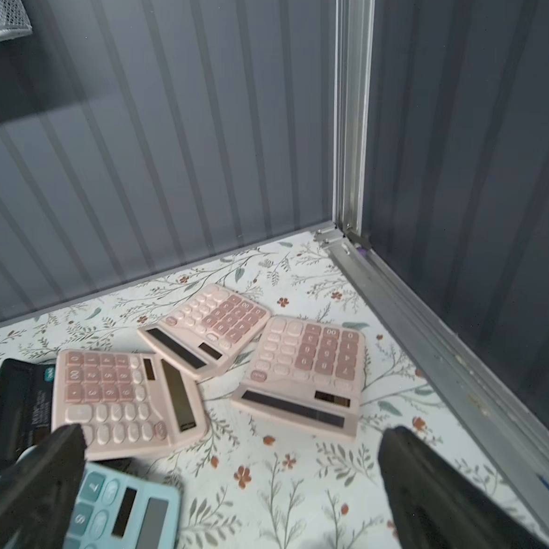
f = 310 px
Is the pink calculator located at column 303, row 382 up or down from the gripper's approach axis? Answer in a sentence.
For pointing at the pink calculator located at column 303, row 382, the required vertical shift in the gripper's frame is down.
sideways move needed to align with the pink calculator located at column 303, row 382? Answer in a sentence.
With respect to the gripper tips, the lateral displacement of the pink calculator located at column 303, row 382 is 2.9 in to the right.
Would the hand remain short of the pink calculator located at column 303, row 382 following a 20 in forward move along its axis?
nope
